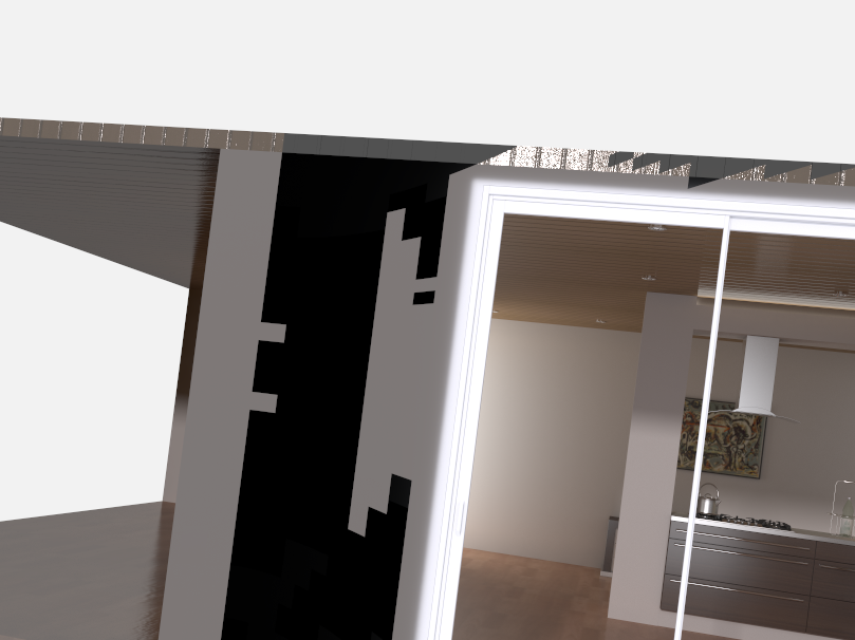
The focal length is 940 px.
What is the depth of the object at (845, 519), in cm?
760.0
